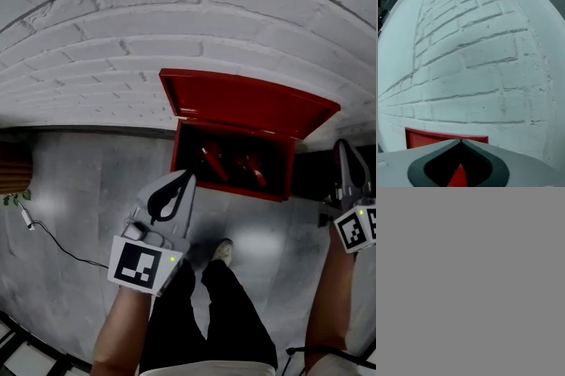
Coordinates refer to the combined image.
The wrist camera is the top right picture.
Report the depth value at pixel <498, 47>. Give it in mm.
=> about 163 mm
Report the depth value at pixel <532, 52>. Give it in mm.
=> about 137 mm
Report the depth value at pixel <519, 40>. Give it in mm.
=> about 145 mm
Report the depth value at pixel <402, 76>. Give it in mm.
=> about 315 mm
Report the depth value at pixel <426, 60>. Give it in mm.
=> about 251 mm
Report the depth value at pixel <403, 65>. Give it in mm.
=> about 315 mm
